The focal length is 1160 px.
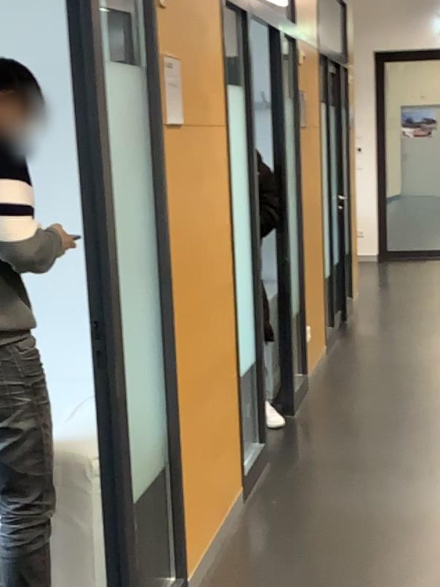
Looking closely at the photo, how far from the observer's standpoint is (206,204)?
398 cm

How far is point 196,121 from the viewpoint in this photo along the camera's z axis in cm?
392

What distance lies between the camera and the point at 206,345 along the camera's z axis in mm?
3987

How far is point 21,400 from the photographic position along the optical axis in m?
3.16

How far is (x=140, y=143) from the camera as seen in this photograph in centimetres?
326

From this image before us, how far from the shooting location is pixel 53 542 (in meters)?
3.38

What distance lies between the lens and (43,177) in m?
3.20

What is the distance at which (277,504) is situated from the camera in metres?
4.84
